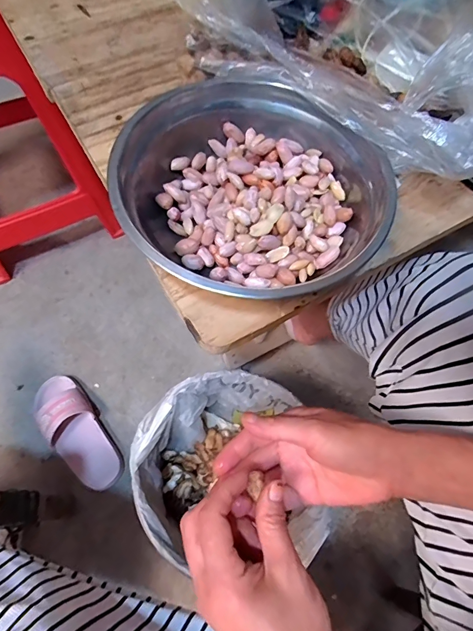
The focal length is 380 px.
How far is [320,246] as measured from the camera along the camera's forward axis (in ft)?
0.95

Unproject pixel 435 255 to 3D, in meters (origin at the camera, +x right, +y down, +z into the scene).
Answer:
(0.188, -0.057, 0.362)

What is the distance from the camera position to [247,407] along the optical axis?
0.59 meters

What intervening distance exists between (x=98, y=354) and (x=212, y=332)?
607 mm

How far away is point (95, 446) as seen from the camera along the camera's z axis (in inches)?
28.63

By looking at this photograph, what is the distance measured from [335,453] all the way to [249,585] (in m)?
0.10

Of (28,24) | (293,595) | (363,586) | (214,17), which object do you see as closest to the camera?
(293,595)

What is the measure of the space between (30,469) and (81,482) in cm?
10.8

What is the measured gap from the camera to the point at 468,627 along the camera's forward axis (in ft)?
1.10

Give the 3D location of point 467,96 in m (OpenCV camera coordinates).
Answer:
(0.192, -0.182, 0.318)

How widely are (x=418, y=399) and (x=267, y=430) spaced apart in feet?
0.53

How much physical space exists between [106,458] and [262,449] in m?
0.51

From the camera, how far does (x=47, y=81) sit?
1.292 ft

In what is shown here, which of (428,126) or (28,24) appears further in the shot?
(28,24)

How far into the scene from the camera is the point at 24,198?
1.05 m

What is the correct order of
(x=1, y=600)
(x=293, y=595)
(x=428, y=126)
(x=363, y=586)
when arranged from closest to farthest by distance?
(x=293, y=595) → (x=428, y=126) → (x=1, y=600) → (x=363, y=586)

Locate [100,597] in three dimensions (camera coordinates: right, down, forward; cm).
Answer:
(-13.9, 28.7, 38.9)

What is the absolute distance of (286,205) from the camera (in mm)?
298

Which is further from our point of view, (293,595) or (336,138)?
(336,138)

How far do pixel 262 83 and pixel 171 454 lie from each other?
1.751ft

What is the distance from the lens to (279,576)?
0.23 meters

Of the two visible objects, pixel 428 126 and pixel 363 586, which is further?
pixel 363 586

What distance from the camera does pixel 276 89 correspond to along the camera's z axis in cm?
31.5
